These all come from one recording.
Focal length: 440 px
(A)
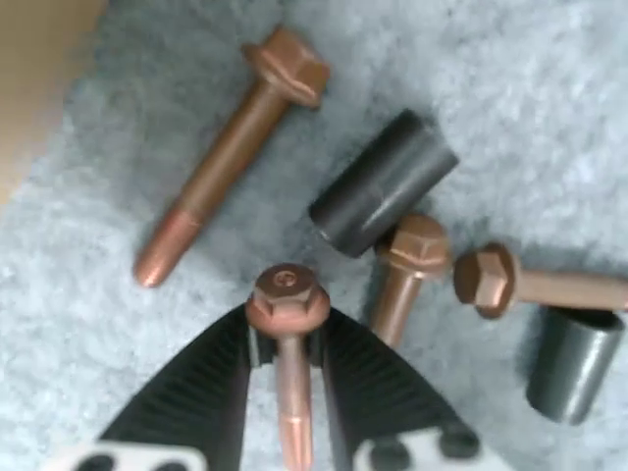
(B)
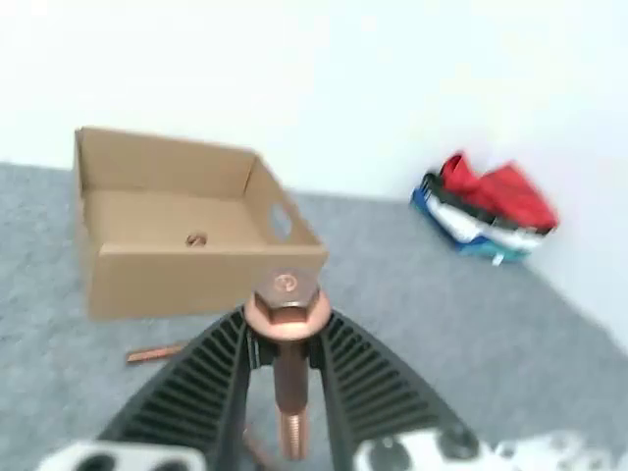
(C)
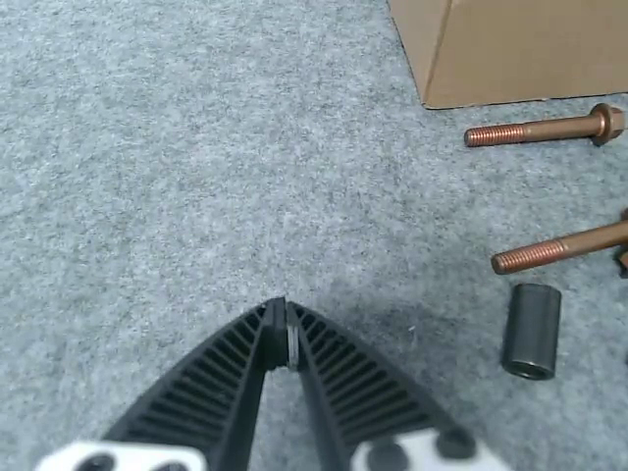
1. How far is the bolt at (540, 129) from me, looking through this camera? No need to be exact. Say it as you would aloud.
twenty-two centimetres
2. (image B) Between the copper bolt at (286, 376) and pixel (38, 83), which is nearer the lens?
the copper bolt at (286, 376)
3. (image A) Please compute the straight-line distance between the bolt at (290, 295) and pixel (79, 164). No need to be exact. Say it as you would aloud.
six centimetres
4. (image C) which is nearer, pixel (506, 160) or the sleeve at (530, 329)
the sleeve at (530, 329)
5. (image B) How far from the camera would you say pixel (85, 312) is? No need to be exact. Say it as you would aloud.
thirty-three centimetres
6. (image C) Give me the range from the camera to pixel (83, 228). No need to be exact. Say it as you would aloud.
twenty-one centimetres
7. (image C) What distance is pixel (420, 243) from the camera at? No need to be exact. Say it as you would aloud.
twenty centimetres
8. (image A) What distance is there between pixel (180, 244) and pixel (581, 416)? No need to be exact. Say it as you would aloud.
thirteen centimetres
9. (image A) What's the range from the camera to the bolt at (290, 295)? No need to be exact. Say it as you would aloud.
ten centimetres
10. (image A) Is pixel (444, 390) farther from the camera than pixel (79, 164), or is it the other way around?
pixel (444, 390)
